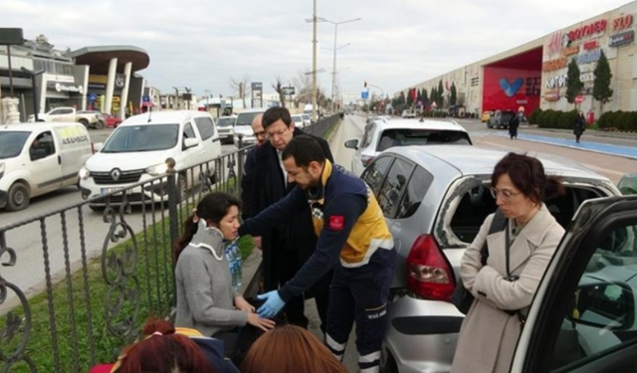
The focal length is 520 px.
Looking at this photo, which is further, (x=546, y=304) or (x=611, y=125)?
(x=611, y=125)

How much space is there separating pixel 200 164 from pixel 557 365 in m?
3.63

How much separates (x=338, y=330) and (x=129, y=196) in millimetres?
1586

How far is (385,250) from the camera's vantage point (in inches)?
118

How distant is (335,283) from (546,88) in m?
55.6

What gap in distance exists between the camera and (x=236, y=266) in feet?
12.5

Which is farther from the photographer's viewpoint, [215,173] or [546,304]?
[215,173]

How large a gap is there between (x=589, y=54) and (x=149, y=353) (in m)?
50.4

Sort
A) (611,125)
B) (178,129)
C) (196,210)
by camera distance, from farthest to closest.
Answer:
(611,125), (178,129), (196,210)

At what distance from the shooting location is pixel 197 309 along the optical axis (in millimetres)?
2641

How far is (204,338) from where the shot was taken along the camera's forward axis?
1.64 metres

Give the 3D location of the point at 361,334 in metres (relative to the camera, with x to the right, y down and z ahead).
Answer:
(0.26, 0.89, 3.12)

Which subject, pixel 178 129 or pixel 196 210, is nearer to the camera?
pixel 196 210

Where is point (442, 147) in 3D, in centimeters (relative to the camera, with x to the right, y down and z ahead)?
(103, -32, 429)

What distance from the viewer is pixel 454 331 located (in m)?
2.81

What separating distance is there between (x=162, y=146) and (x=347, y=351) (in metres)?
8.25

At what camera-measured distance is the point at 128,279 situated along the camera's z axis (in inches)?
129

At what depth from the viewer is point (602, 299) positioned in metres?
1.81

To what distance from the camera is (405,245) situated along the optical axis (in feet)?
10.4

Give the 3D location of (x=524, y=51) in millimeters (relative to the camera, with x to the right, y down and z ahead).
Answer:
(23798, -15674, 59938)

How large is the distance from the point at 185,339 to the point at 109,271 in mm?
1884

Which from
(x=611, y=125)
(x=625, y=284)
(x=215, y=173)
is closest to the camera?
(x=625, y=284)

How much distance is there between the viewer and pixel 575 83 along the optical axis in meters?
43.1
